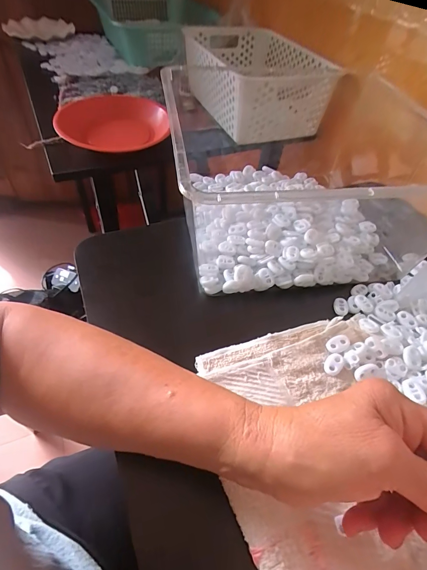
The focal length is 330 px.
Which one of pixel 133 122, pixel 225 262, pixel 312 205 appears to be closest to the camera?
pixel 225 262

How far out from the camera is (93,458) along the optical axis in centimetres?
39.6

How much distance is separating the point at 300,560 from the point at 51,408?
0.19m

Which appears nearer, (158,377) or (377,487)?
(377,487)

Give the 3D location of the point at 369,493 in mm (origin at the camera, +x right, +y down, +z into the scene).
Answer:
(82, 110, 171)

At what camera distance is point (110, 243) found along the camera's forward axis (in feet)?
1.28

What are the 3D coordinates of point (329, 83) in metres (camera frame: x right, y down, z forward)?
(0.207, -0.358, 0.580)

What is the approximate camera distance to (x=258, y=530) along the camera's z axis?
0.22 m

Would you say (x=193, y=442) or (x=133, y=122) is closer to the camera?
(x=193, y=442)

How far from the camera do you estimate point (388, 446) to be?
0.547 feet

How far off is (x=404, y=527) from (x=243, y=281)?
0.23 m

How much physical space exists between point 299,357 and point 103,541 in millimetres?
288

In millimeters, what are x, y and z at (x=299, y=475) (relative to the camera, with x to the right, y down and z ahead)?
(45, 101, 172)

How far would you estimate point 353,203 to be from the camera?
45.7 centimetres

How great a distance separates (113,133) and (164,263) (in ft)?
1.20

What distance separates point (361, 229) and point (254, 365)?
257mm

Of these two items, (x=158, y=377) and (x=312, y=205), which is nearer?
(x=158, y=377)

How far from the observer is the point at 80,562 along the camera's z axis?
11.91 inches

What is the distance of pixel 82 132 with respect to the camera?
0.60 m

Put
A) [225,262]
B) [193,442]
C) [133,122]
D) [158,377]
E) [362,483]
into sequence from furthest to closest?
[133,122] > [225,262] > [158,377] > [193,442] > [362,483]

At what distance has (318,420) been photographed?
183mm

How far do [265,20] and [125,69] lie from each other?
1.158 feet

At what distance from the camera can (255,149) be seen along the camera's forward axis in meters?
0.61
